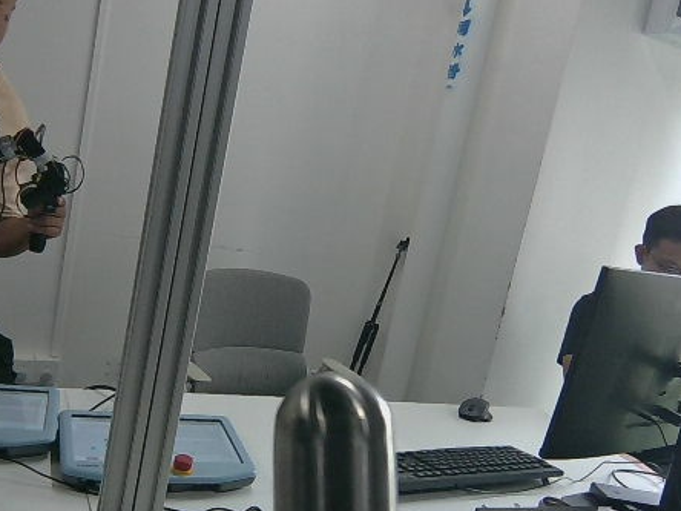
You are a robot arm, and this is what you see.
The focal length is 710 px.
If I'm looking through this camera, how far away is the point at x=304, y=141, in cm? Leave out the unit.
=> 283.2
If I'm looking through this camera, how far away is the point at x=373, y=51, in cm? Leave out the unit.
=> 288.2
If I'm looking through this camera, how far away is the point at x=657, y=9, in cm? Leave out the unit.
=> 250.7
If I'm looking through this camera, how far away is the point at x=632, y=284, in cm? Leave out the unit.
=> 114.1
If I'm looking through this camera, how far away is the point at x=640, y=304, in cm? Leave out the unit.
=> 117.0
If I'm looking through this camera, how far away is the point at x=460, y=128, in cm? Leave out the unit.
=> 270.2
